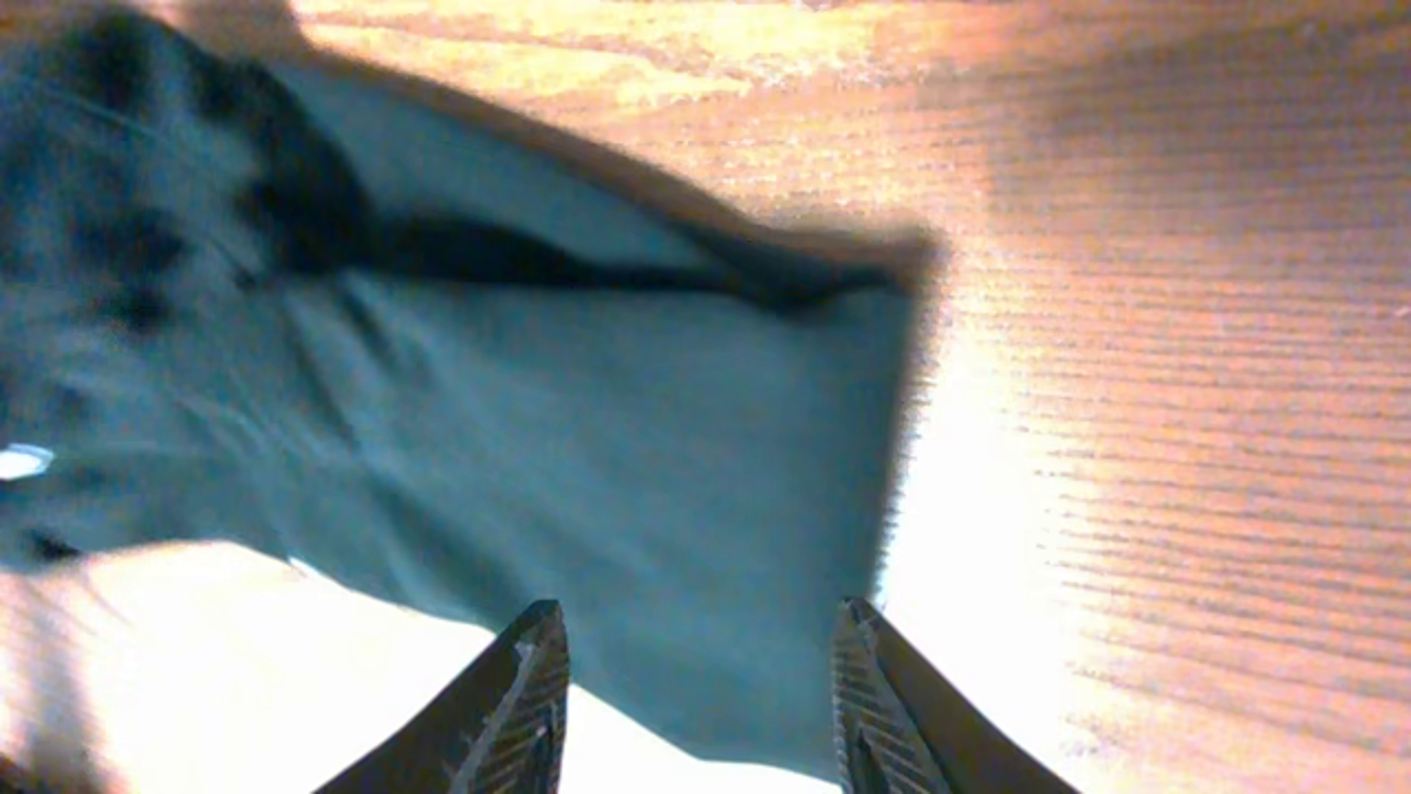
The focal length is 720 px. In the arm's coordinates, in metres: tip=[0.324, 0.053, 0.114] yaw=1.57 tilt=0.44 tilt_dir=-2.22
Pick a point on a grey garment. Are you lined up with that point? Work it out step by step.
Grey garment: at (605, 451)
Going straight down, the gripper lands at: (851, 447)
Gap right in the picture ≈ -0.079 m
Gap up in the picture ≈ -0.007 m
Picture right, in the arm's axes = (cos(yaw), sin(yaw)) = (cos(1.57), sin(1.57)) = (0.001, 1.000)
Picture up, in the arm's axes = (-sin(yaw), cos(yaw)) = (-1.000, 0.001)
Move = gap right × picture right + gap up × picture up = -0.079 × (0.001, 1.000) + (-0.007) × (-1.000, 0.001) = (0.007, -0.079) m
Goal = tip + move = (0.324, 0.053) + (0.007, -0.079) = (0.331, -0.026) m
Distance to move = √(0.007² + (-0.079)²) = 0.079 m
Lined up (within 0.02 m)? 0.079 ≥ 0.02, so no
